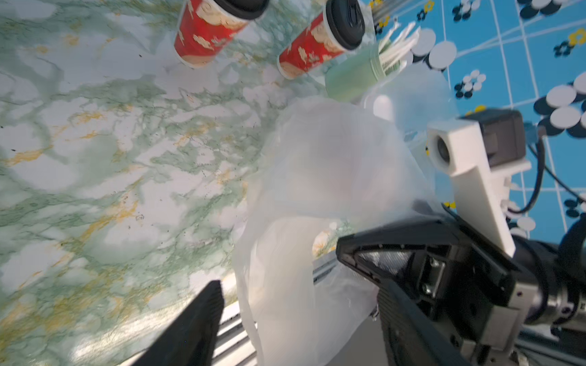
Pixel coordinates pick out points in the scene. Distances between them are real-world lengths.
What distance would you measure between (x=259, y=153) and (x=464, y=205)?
34.5cm

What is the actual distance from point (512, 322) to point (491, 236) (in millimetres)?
46

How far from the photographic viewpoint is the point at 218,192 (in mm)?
390

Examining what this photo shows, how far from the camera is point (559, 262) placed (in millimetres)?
166

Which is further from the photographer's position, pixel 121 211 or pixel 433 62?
pixel 433 62

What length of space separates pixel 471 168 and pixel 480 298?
7.6 cm

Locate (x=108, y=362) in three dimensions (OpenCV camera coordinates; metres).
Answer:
(-0.221, 0.199, 0.293)

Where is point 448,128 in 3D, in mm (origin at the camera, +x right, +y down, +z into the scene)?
(103, -34, 146)

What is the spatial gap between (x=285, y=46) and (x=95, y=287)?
1.700 feet

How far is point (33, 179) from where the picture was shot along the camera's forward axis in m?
0.26

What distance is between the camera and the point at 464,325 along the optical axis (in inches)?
6.13

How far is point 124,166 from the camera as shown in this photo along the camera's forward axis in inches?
12.15

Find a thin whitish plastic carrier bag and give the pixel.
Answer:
(313,201)

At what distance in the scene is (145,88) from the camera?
12.85 inches

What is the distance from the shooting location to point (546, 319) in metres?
0.16

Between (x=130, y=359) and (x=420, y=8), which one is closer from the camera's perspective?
(x=130, y=359)

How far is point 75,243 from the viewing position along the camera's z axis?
27.7cm

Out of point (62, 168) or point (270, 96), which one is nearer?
point (62, 168)
